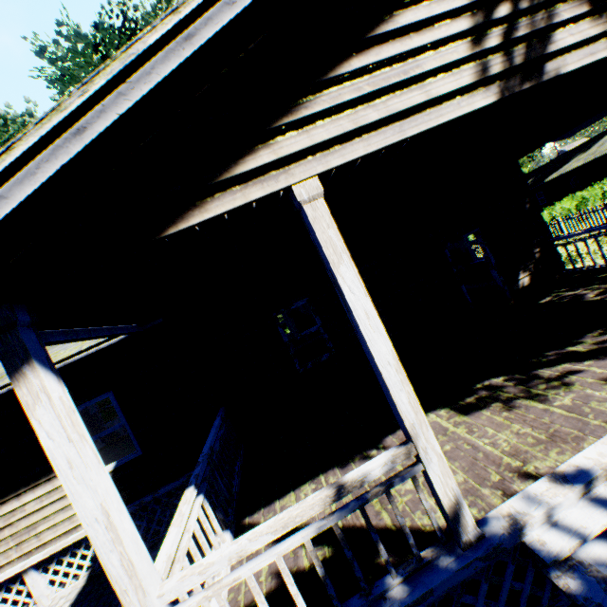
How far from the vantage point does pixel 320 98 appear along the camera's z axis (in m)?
2.59

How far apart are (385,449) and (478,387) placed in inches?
75.8

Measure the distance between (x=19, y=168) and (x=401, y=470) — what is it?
3.49 metres

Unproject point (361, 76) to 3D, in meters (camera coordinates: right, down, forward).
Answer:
(0.51, -1.99, 2.66)

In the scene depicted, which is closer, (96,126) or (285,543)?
(96,126)

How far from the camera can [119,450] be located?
1315 centimetres

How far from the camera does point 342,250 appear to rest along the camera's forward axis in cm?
257

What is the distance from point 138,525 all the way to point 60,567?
169 centimetres

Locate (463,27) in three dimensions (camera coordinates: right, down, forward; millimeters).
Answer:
(1488, -2574, 2826)

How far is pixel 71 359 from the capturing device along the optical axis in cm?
564

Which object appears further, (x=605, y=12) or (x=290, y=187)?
(x=605, y=12)

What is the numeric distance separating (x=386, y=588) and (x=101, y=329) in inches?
179

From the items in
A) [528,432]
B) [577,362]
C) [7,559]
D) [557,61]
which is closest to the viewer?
[557,61]

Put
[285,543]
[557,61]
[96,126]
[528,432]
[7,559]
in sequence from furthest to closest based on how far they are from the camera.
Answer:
[7,559]
[528,432]
[557,61]
[285,543]
[96,126]

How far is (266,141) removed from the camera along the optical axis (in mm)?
2512

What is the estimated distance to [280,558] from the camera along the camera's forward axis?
96.7 inches

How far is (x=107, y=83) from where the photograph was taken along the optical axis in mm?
1785

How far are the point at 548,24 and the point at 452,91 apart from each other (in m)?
1.31

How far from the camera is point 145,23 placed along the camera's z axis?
38.1 ft

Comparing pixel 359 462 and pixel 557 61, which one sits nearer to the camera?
pixel 557 61

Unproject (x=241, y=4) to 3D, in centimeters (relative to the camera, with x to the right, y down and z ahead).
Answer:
(-41, -197, 200)

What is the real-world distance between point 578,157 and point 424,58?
44.5 metres

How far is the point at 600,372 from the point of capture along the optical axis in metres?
4.08
